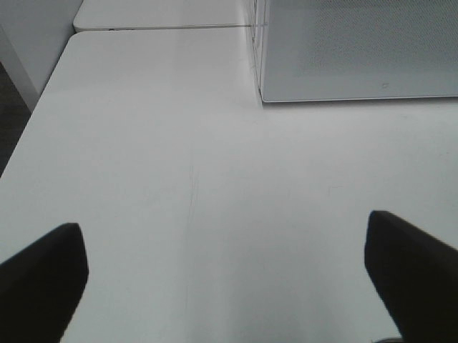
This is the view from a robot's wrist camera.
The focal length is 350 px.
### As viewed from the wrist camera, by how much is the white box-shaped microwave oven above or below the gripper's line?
38 mm up

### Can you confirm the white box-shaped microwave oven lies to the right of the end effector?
yes

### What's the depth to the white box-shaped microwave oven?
about 456 mm

